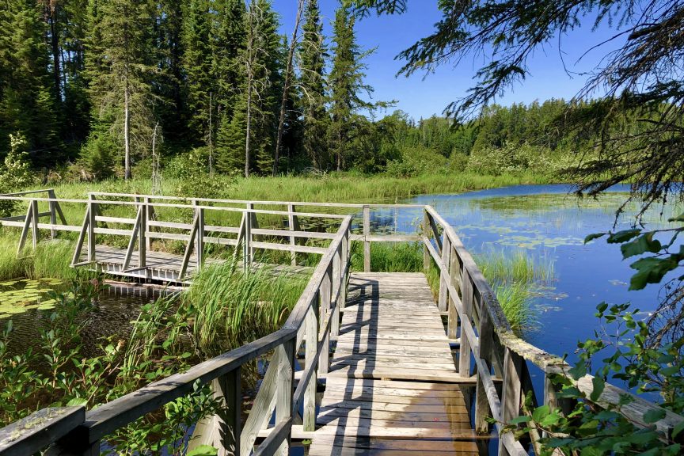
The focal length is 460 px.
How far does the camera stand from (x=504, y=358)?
211 centimetres

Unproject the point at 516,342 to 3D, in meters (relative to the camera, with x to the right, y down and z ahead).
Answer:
(0.73, 0.48, 1.92)

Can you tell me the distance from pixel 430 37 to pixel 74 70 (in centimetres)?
4692

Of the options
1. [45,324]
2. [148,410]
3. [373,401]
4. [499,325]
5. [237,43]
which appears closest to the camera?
[148,410]

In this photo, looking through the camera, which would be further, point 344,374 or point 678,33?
point 344,374

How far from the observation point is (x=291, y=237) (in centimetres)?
895

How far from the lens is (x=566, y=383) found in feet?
4.61

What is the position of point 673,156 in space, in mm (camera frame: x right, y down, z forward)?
(2059, -445, 2832)

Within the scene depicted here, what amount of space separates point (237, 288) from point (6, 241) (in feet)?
22.7

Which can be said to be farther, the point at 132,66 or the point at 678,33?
the point at 132,66

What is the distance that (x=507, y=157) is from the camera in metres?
3.67

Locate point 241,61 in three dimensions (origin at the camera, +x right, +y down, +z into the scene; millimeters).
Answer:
(-6595, -10975, 30016)

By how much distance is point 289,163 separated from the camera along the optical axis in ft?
123

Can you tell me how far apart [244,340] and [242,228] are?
98.6 inches

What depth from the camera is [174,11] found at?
142 ft

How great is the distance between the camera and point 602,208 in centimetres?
1998

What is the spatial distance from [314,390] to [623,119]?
3.17 meters

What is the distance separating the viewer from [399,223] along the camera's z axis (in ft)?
54.9

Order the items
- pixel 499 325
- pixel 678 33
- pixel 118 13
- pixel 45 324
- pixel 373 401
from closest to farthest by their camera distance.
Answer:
1. pixel 499 325
2. pixel 678 33
3. pixel 373 401
4. pixel 45 324
5. pixel 118 13

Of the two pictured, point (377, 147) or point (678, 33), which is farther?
point (377, 147)

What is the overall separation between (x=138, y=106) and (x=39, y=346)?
22791 mm

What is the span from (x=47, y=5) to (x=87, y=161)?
18.1 meters

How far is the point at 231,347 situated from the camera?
6.09m
